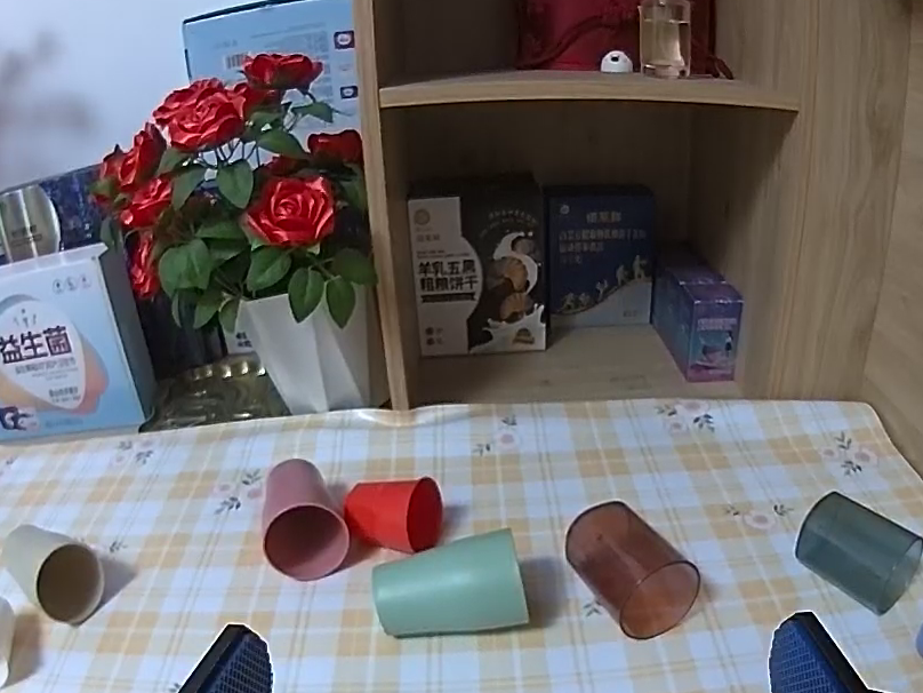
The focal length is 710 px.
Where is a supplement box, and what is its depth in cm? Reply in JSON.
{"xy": [478, 235], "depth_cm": 86.6}
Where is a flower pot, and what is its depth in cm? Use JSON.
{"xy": [326, 368], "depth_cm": 73.7}
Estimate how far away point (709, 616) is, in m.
0.52
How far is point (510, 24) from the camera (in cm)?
81.9
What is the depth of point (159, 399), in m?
0.88
